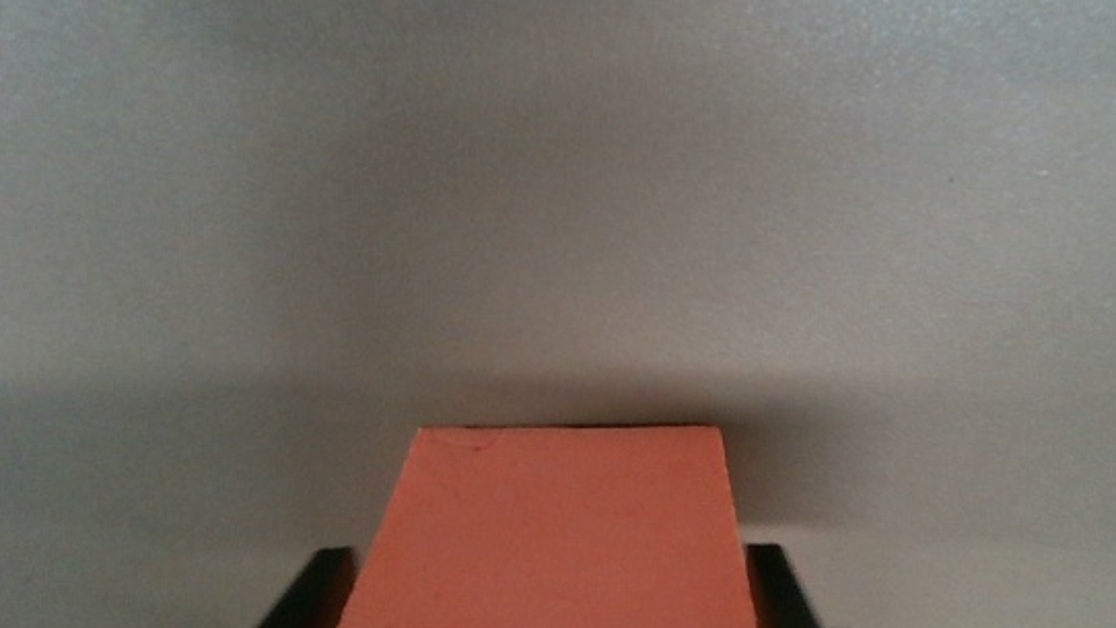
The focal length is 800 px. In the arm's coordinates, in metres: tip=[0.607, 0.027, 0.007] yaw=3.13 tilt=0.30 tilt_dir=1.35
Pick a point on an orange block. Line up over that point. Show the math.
Orange block: pixel (548, 567)
Spot straight below the gripper: (559, 523)
Offset right in the picture ≈ 0.004 m
Offset up in the picture ≈ 0.024 m, ignoring height (the point only appears below the landing spot because of the viewpoint)
Picture right, in the arm's axes = (cos(yaw), sin(yaw)) = (cos(3.13), sin(3.13)) = (-1.000, 0.012)
Picture up, in the arm's axes = (-sin(yaw), cos(yaw)) = (-0.012, -1.000)
Move = offset right × picture right + offset up × picture up = 0.004 × (-1.000, 0.012) + 0.024 × (-0.012, -1.000) = (-0.004, -0.024) m
New position = tip + move = (0.607, 0.027) + (-0.004, -0.024) = (0.603, 0.003) m
Distance to move = √((-0.004)² + (-0.024)²) = 0.024 m
Lined up before moving (within 0.02 m)? 0.024 ≥ 0.02, so no
